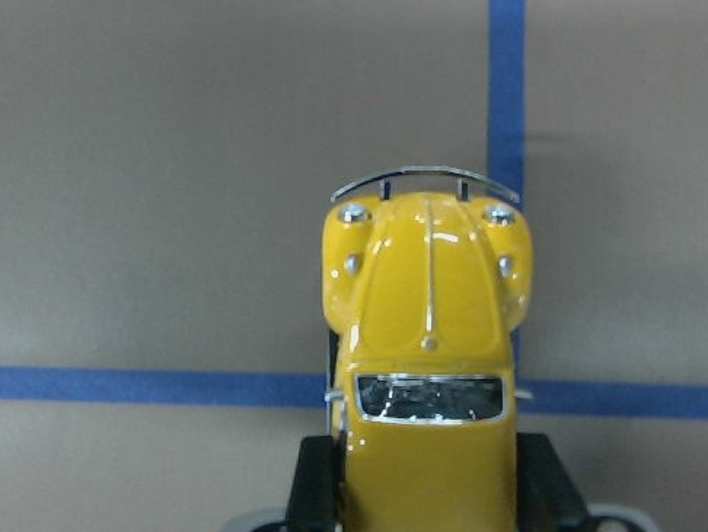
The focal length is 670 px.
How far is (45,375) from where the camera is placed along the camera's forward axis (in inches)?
8.20

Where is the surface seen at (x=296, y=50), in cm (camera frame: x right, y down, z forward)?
(-1.7, -6.5, 19.9)

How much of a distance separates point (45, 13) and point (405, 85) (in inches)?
4.39

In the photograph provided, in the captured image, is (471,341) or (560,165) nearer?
(471,341)

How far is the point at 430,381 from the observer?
5.42 inches

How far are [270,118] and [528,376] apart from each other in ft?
0.356

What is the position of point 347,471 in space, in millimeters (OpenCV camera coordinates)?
(-1, 41, 136)

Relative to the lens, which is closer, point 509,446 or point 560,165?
point 509,446

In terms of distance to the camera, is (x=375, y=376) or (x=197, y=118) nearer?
(x=375, y=376)

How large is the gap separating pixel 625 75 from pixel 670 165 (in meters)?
0.030

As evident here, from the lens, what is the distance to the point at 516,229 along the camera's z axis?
0.493ft

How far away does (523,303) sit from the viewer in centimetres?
15.1

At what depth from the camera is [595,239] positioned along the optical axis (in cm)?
19.6

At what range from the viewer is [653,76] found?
19.3 cm

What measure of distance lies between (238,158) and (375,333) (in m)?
0.086

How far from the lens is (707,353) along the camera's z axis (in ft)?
0.642

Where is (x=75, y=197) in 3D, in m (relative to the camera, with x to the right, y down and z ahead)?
(-0.084, -0.021, 0.206)

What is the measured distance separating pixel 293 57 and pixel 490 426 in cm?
12.3

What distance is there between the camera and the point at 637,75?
0.635 ft

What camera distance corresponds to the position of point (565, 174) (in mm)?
196

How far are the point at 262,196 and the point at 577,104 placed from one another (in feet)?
0.319
